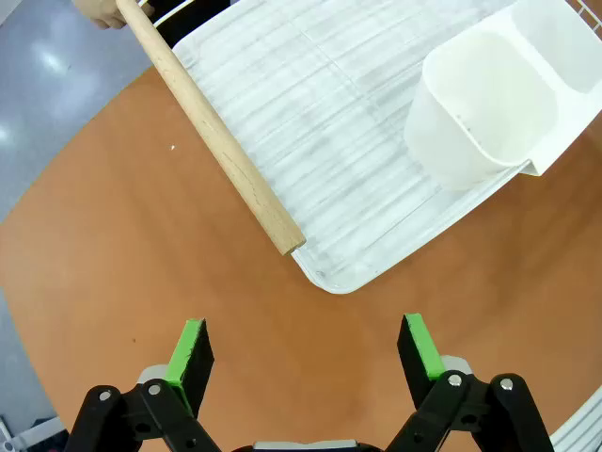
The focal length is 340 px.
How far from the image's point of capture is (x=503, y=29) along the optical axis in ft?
0.45

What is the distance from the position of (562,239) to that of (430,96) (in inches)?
9.36

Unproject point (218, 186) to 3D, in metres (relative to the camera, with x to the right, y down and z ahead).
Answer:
(-0.077, -0.042, 0.315)

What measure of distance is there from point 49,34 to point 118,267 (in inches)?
82.34

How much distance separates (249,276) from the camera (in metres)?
0.30

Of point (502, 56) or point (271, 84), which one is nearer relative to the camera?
point (502, 56)

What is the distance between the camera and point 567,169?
0.27 meters

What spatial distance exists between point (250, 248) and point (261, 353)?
96 millimetres

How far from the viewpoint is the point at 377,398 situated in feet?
0.90

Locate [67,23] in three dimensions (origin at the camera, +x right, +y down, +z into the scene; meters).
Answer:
(-1.355, -1.208, 1.373)

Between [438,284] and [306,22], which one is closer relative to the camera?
[438,284]

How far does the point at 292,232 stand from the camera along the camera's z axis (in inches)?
6.41

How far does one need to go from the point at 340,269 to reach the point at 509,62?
0.671 ft

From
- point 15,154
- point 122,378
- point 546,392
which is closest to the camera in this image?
point 546,392

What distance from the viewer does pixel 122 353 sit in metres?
0.31

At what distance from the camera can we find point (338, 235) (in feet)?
0.96

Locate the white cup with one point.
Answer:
(480,113)

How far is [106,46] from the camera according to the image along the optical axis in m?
1.29
